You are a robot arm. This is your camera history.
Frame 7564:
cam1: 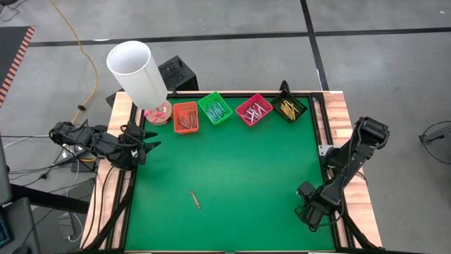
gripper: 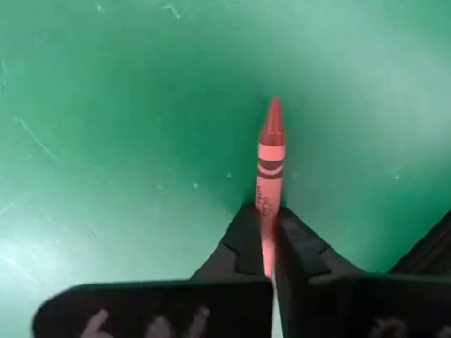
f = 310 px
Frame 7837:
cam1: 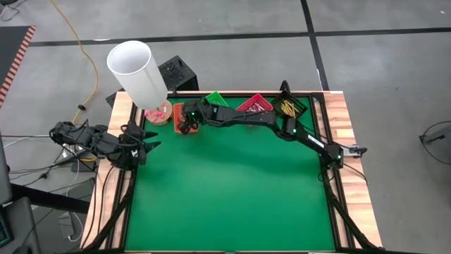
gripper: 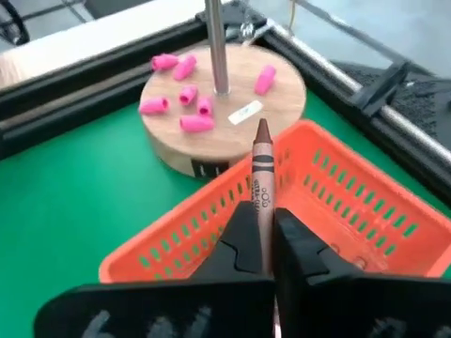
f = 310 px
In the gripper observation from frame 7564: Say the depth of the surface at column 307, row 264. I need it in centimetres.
About 6.5 cm.
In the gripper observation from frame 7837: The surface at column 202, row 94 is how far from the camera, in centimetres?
About 24.7 cm.
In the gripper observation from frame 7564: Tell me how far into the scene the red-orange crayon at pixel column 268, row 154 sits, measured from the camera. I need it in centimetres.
About 8.9 cm.
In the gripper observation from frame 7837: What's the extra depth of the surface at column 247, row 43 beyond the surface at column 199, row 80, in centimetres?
About 5.5 cm.
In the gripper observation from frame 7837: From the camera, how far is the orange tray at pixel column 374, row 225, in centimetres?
About 18.5 cm.
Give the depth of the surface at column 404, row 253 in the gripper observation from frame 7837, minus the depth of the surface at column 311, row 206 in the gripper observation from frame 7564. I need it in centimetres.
7.2 cm.
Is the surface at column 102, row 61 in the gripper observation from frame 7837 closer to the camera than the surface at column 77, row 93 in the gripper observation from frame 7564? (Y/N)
N.
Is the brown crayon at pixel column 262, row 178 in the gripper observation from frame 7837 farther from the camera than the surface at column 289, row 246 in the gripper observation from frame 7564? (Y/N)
Y.
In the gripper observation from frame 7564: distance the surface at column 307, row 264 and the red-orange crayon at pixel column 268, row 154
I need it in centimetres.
About 3.5 cm.
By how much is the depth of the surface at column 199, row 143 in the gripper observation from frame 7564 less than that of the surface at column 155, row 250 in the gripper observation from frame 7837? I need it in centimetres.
7.2 cm.
